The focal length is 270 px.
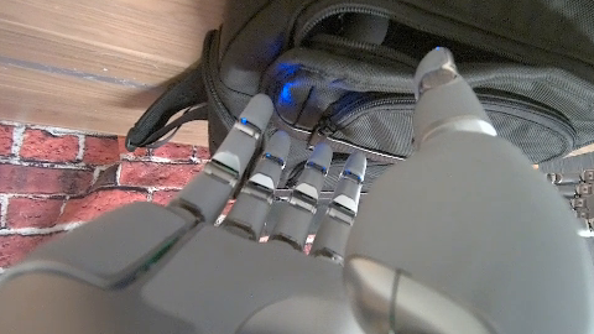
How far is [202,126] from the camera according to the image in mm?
580

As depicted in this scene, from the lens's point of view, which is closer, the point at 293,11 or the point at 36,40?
the point at 293,11

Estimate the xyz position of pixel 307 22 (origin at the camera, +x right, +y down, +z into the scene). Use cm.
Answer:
(0.6, -6.4, 13.6)

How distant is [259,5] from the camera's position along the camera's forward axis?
164 millimetres

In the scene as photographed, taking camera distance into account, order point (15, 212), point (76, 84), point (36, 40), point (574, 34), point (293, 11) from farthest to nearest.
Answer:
1. point (15, 212)
2. point (76, 84)
3. point (36, 40)
4. point (574, 34)
5. point (293, 11)

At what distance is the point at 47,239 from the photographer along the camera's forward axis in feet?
1.97

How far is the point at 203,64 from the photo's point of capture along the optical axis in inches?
10.00

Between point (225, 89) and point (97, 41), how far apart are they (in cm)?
22.7

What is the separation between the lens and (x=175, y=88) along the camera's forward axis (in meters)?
0.42

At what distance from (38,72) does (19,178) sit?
12.43 inches

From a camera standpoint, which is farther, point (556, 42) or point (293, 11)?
point (556, 42)

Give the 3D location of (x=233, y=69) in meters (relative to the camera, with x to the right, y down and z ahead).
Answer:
(-0.046, -0.066, 0.210)

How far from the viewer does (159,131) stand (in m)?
0.46

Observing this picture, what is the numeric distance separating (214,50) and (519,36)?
220mm

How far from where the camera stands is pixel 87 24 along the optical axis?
325 mm

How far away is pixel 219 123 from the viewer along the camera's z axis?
0.937 ft

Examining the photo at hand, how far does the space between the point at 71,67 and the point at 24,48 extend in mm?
45

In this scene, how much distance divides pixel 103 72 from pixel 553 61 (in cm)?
50.3

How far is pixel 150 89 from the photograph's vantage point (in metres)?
0.45

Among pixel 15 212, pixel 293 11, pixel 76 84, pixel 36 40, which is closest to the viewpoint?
pixel 293 11

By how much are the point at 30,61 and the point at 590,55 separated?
23.32 inches

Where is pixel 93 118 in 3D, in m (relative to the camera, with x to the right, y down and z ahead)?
(-0.391, -0.086, 0.571)

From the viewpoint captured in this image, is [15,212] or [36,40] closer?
[36,40]
